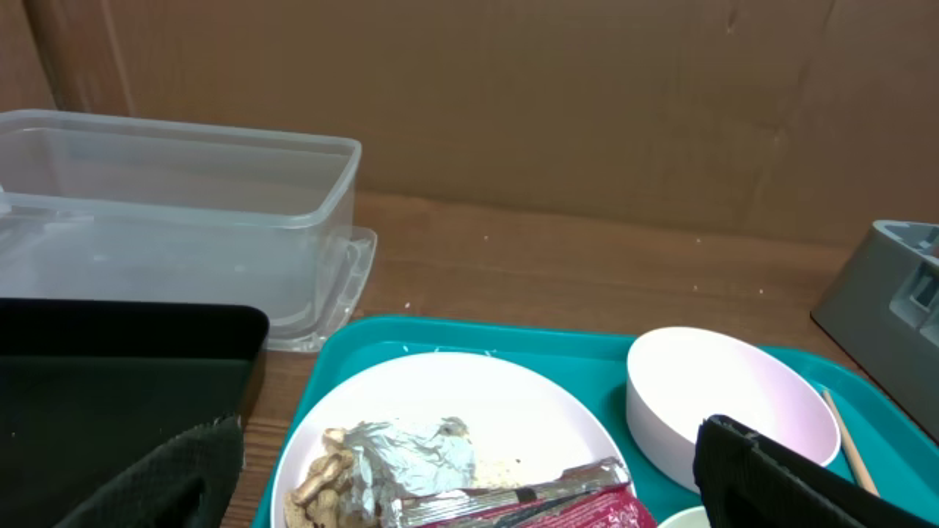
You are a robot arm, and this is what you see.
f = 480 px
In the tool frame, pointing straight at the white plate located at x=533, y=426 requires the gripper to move down.
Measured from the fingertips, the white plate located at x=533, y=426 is 9 in away.
